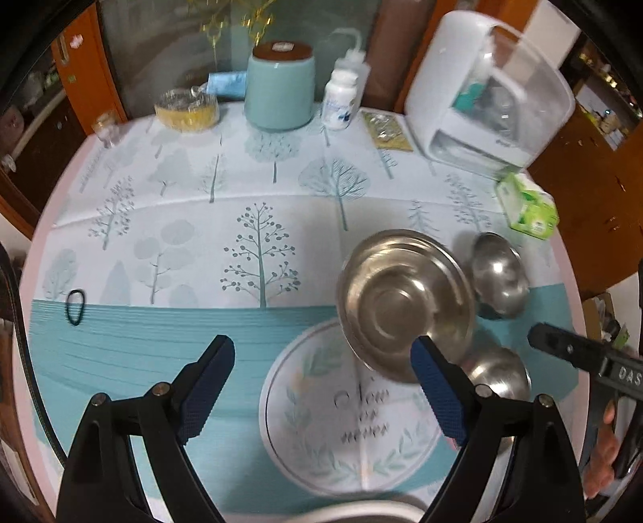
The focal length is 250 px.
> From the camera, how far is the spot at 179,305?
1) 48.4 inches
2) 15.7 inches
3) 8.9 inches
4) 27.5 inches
3
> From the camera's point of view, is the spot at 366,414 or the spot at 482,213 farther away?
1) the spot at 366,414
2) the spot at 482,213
2
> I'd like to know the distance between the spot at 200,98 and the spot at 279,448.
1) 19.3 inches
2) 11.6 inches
1
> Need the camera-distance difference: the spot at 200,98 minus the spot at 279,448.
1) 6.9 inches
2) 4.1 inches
2
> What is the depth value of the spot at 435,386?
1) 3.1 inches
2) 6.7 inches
1
